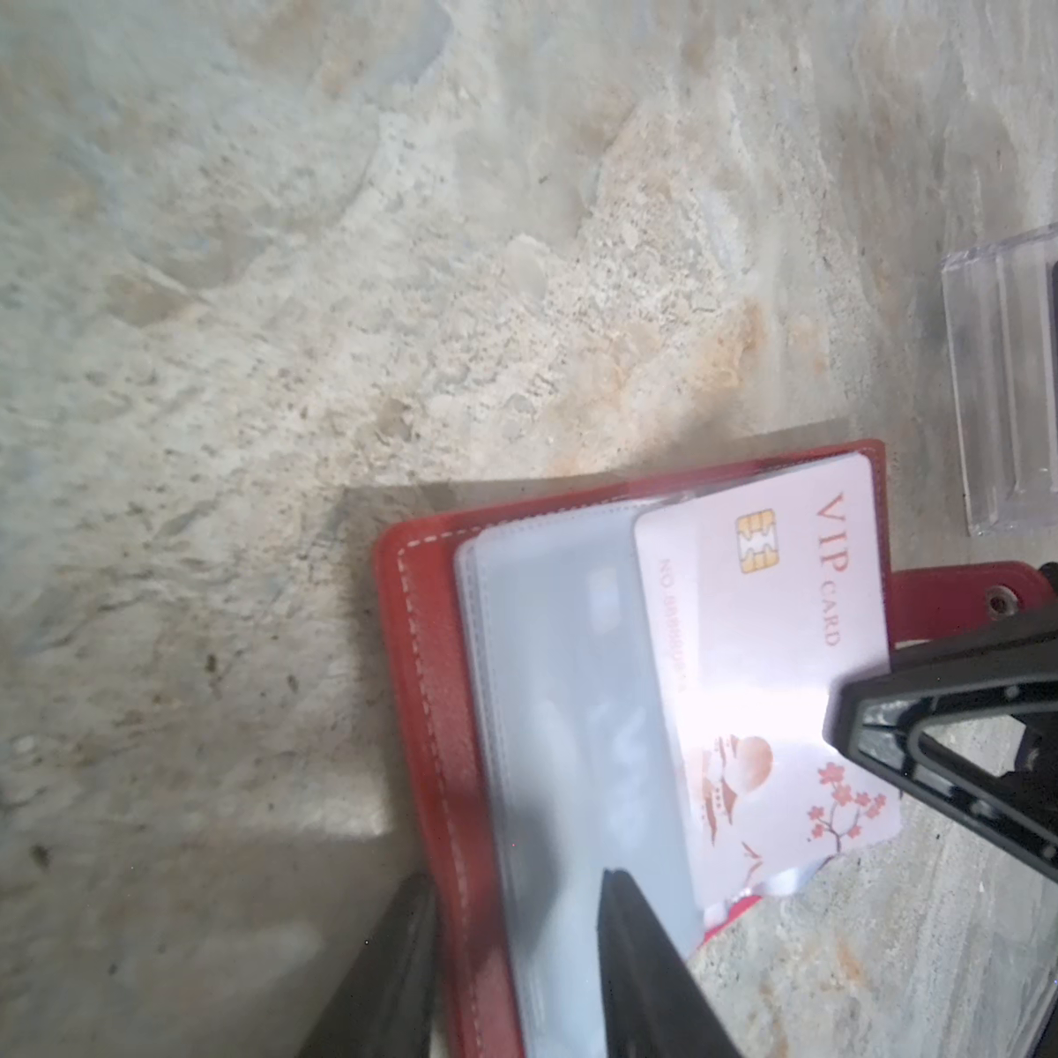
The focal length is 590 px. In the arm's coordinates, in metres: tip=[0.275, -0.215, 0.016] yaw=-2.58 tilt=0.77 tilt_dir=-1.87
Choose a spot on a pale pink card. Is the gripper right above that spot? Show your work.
Pale pink card: at (773, 622)
Spot straight below the gripper: (490, 886)
Gap right in the picture ≈ 0.070 m
Gap up in the picture ≈ 0.038 m
Picture right, in the arm's axes = (cos(yaw), sin(yaw)) = (cos(-2.58), sin(-2.58)) = (-0.846, -0.533)
Picture up, in the arm's axes = (-sin(yaw), cos(yaw)) = (0.533, -0.846)
Move = gap right * picture right + gap up * picture up = 0.070 * (-0.846, -0.533) + 0.038 * (0.533, -0.846) = (-0.039, -0.069) m
Goal = tip + move = (0.275, -0.215) + (-0.039, -0.069) = (0.236, -0.284) m
Length of the move = sqrt((-0.039)^2 + (-0.069)^2) = 0.079 m
Lined up (within 0.02 m)? 0.079 >= 0.02, so no
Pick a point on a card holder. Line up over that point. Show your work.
Card holder: at (425, 659)
Spot straight below the gripper: (490, 886)
Gap right in the picture ≈ -0.011 m
Gap up in the picture ≈ 0.037 m
Picture right, in the arm's axes = (cos(yaw), sin(yaw)) = (cos(-2.58), sin(-2.58)) = (-0.846, -0.533)
Picture up, in the arm's axes = (-sin(yaw), cos(yaw)) = (0.533, -0.846)
Move = gap right * picture right + gap up * picture up = -0.011 * (-0.846, -0.533) + 0.037 * (0.533, -0.846) = (0.029, -0.025) m
Goal = tip + move = (0.275, -0.215) + (0.029, -0.025) = (0.304, -0.240) m
Length of the move = sqrt(0.029^2 + (-0.025)^2) = 0.038 m
Already lined up (within 0.02 m)? 0.038 >= 0.02, so no
